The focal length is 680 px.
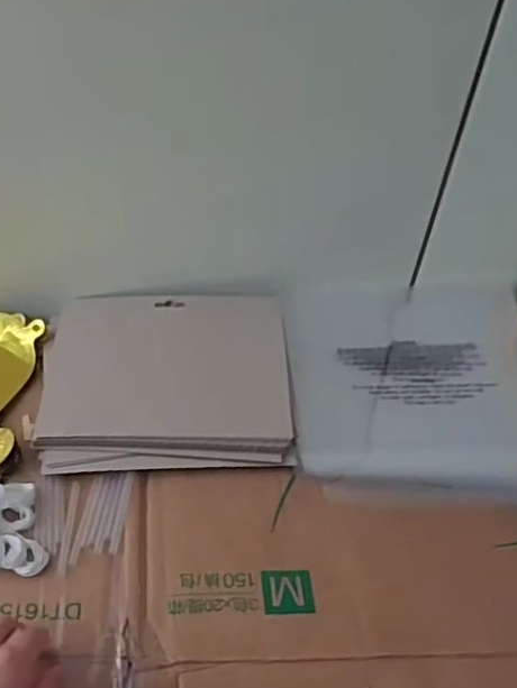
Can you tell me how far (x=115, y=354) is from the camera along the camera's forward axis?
1.863 feet

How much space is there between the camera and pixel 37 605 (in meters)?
0.419

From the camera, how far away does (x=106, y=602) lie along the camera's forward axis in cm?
42.5

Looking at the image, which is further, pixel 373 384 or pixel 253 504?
pixel 373 384

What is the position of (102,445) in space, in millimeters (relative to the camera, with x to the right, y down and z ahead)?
(-119, 76, 513)

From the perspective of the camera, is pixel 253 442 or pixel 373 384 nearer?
pixel 253 442

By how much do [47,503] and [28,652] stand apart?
0.161 m

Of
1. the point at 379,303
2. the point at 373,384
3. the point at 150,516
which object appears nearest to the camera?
the point at 150,516

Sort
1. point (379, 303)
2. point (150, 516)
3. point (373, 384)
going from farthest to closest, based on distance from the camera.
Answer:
point (379, 303) → point (373, 384) → point (150, 516)

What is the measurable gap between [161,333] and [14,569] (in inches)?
9.47

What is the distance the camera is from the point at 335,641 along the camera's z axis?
1.380ft

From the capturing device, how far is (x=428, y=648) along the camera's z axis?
417 mm

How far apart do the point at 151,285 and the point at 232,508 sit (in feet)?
1.041

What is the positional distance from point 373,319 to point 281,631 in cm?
36.7

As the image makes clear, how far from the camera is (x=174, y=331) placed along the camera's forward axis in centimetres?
59.5

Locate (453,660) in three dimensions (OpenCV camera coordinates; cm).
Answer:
(12.2, 19.6, 41.3)

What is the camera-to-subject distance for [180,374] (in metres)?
0.560

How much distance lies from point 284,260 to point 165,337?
19.1cm

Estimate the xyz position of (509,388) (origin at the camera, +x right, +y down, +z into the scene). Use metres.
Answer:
(0.200, 0.042, 0.598)

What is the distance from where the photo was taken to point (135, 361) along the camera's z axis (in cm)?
56.4

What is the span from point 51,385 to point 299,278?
29.0 cm

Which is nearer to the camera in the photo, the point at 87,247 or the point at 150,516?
the point at 150,516

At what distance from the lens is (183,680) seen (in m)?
0.389
